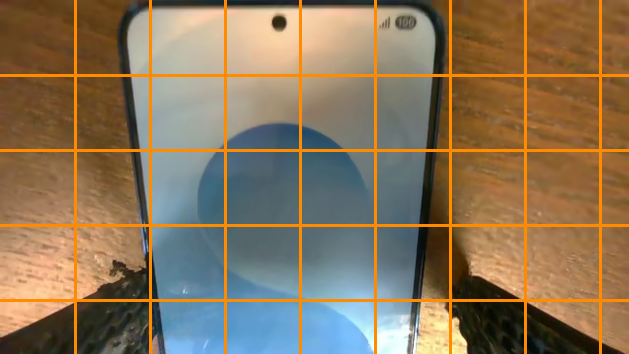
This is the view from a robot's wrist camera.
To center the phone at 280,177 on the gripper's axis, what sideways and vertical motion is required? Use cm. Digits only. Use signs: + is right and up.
-1, +4
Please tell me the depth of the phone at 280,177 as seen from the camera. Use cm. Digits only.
8
